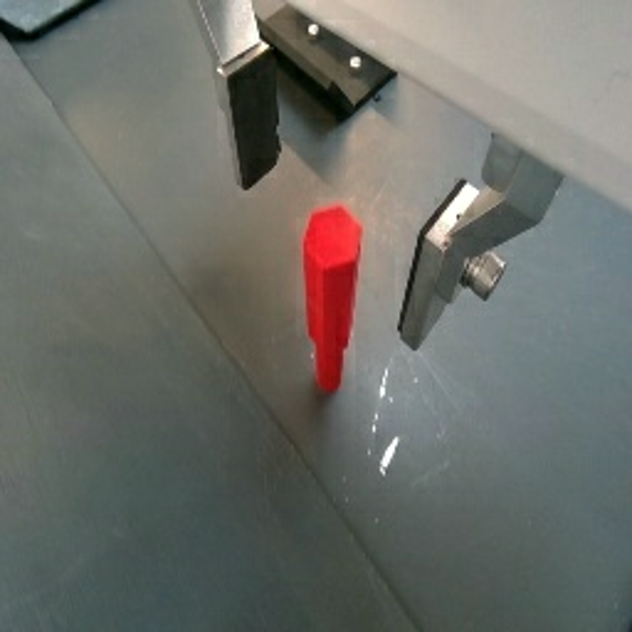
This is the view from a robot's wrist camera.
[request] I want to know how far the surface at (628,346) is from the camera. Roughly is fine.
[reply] ~23cm
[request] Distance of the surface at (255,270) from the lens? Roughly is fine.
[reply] ~26cm
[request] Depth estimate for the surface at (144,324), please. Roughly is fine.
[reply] ~20cm
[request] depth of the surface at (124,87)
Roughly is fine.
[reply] ~34cm
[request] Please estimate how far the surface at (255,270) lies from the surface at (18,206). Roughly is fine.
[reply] ~14cm
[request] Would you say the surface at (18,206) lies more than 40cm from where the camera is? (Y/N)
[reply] N
